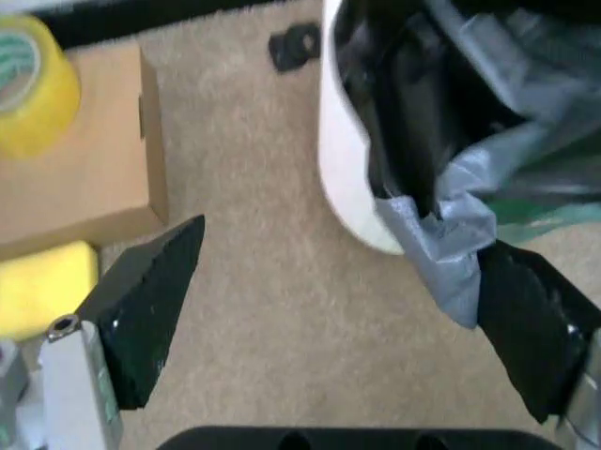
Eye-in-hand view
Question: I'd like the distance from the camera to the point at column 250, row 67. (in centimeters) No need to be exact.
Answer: It's about 44 centimeters away.

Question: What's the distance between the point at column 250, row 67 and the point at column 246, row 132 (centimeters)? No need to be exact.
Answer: About 8 centimeters.

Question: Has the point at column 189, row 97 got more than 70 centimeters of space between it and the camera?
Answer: no

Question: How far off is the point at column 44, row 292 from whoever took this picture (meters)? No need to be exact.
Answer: That's 0.32 meters.

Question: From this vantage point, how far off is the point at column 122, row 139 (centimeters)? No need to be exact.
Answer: The point at column 122, row 139 sits about 34 centimeters away.

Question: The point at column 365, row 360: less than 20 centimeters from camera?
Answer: no

